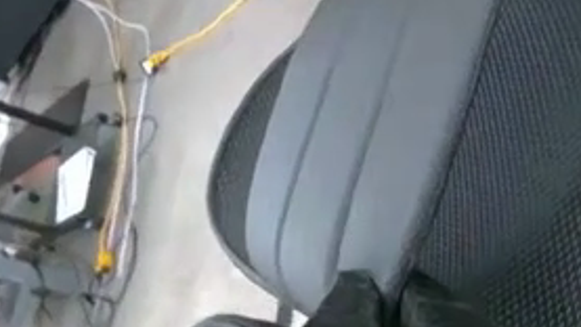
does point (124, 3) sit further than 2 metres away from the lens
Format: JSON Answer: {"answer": true}
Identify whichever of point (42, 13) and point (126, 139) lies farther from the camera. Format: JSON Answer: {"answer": "point (42, 13)"}
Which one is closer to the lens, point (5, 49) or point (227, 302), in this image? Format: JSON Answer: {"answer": "point (227, 302)"}
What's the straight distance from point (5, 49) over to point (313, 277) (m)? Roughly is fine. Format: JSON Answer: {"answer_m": 5.0}
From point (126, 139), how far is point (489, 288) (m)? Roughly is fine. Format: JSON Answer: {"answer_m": 3.1}
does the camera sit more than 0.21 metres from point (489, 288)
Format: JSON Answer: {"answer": false}
